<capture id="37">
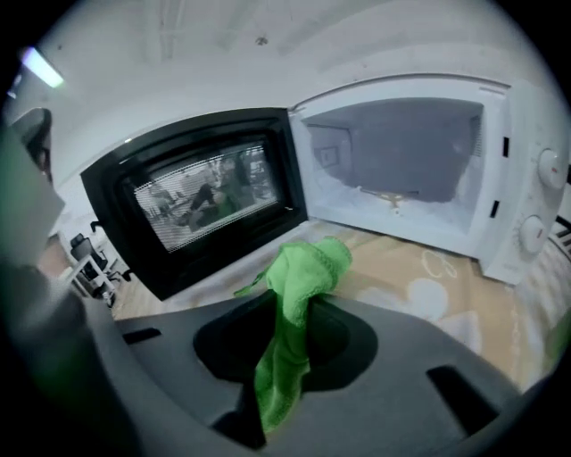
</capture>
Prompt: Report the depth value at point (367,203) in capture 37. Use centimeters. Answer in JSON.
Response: {"value_cm": 26.4}

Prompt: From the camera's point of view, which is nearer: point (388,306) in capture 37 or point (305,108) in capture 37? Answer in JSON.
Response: {"value": "point (388,306) in capture 37"}

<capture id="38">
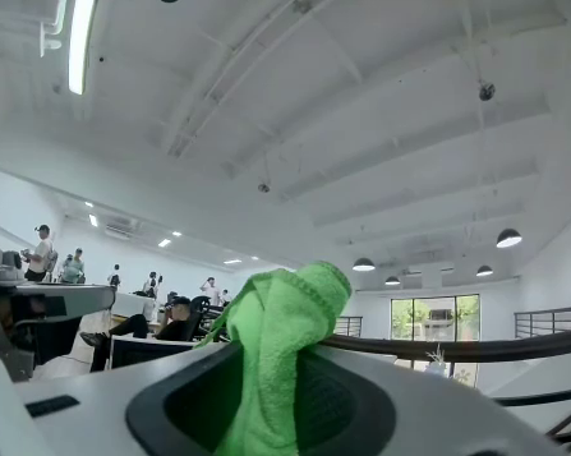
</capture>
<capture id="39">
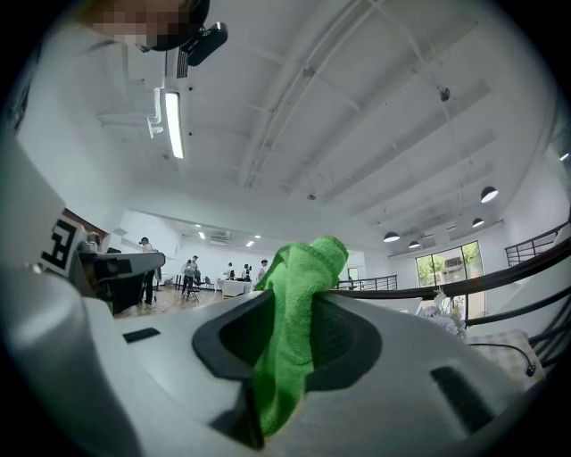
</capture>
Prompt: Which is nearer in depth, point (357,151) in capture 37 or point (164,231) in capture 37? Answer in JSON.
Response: {"value": "point (164,231) in capture 37"}

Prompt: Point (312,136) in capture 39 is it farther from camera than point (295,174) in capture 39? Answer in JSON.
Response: {"value": false}

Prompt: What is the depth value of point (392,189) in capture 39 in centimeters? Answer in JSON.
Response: {"value_cm": 339.8}

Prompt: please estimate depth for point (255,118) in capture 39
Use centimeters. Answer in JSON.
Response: {"value_cm": 187.2}

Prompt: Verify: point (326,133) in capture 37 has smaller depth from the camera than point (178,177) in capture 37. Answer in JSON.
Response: {"value": false}

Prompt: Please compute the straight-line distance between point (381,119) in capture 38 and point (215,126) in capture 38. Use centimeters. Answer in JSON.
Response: {"value_cm": 243.6}

